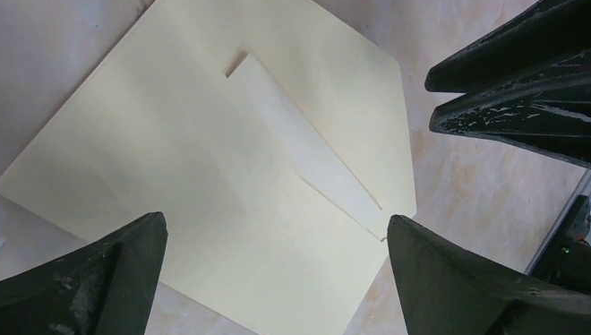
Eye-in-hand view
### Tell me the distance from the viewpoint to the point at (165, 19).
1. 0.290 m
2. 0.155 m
2

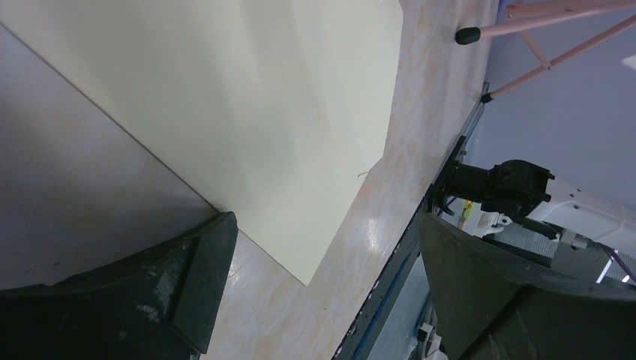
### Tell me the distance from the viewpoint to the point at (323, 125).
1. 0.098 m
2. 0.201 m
2

